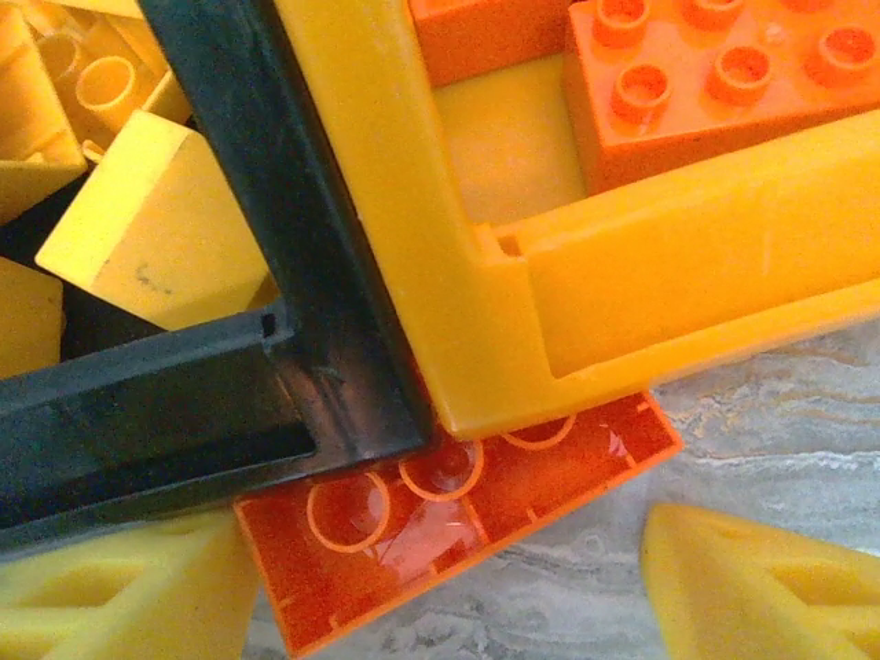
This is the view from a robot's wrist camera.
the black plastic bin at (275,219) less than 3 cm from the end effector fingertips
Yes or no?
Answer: No
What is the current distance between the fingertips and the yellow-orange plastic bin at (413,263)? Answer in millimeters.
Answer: 55 mm
